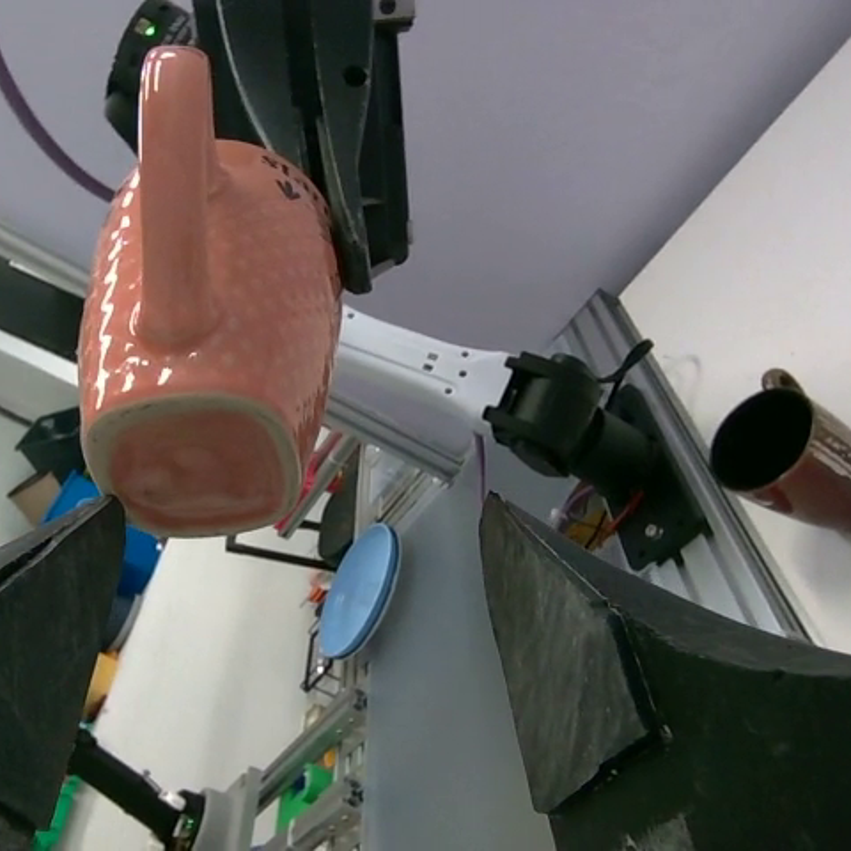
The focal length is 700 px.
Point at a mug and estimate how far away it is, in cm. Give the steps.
Pixel: (816, 456)
Opposite edges: (769, 508), (842, 426)
Size in the image = √((842 − 769)² + (508 − 426)²) = 110 px
Real size ≈ 5.8 cm
Depth = focal length × real size ÷ size in the image = 700 × 5.8 ÷ 110 = 36.9 cm
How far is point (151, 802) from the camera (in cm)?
97.5
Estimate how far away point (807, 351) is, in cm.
50.6
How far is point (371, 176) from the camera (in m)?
0.247
